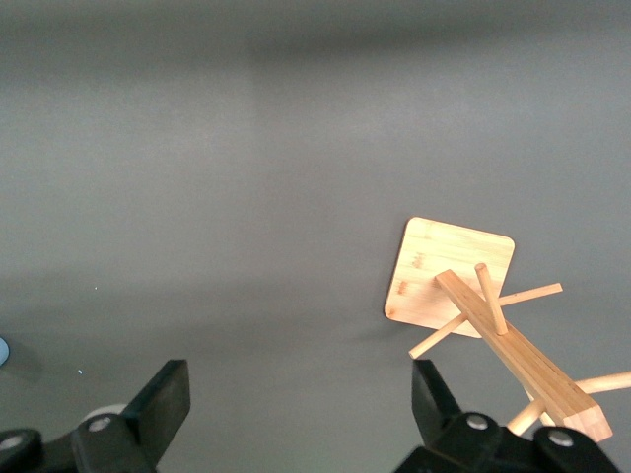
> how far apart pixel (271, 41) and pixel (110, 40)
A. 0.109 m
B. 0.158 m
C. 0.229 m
C.
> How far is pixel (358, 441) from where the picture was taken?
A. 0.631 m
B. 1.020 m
A.
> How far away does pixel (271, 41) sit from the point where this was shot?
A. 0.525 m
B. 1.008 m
A.
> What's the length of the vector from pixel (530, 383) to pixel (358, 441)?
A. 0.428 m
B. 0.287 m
A.
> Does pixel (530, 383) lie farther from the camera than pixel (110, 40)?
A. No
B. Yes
A.
